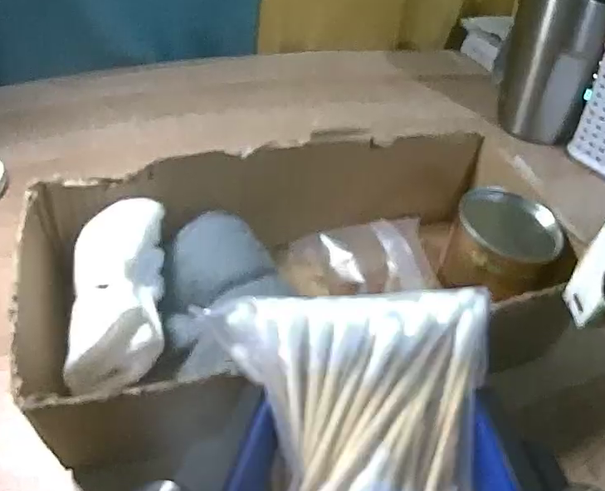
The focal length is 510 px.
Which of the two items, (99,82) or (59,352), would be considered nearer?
(59,352)

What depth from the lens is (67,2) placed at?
1.338 ft

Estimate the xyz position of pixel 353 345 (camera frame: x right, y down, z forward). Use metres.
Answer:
(0.010, 0.021, 0.103)

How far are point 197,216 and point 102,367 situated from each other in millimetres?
98

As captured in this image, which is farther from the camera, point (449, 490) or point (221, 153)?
point (221, 153)

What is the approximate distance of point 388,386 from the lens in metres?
0.099

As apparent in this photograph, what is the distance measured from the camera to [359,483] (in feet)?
0.303

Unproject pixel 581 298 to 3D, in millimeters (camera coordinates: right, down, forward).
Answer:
(109, 20, 177)

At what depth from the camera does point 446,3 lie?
545 millimetres

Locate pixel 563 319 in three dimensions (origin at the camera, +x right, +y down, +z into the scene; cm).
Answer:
(12.8, 3.6, 22.5)

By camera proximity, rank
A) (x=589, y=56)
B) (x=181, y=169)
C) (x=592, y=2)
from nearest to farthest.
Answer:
1. (x=181, y=169)
2. (x=592, y=2)
3. (x=589, y=56)

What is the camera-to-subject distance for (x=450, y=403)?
99mm

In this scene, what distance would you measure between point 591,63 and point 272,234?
0.308m

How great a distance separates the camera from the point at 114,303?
0.196 m

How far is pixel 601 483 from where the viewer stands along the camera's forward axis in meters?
0.195

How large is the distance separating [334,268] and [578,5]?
300mm

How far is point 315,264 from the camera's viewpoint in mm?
251

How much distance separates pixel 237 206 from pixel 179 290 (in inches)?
2.26

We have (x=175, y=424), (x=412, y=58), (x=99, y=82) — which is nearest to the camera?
(x=175, y=424)

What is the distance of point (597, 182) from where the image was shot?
38.8 centimetres

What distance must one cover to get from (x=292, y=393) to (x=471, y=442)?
0.039m

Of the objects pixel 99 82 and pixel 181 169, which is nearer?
pixel 181 169

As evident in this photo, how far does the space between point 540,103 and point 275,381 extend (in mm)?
395
